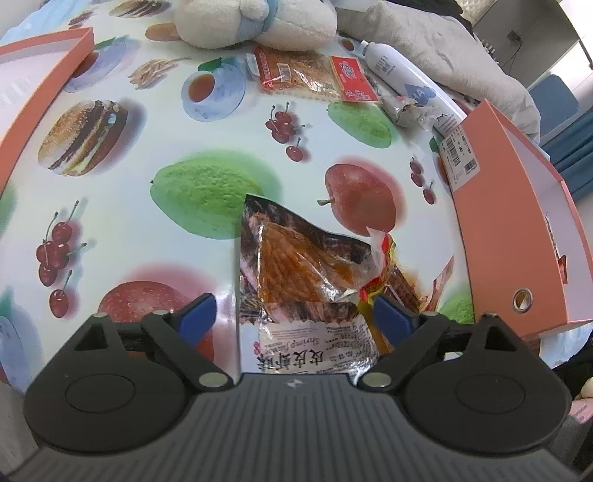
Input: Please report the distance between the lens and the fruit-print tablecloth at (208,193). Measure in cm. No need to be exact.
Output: 21 cm from the camera.
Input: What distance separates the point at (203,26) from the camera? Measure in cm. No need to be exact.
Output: Its depth is about 24 cm.
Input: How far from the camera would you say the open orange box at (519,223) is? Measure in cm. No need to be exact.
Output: About 23 cm.
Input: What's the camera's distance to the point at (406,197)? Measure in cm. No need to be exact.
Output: Roughly 30 cm from the viewpoint.
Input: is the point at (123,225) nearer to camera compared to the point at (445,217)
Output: yes
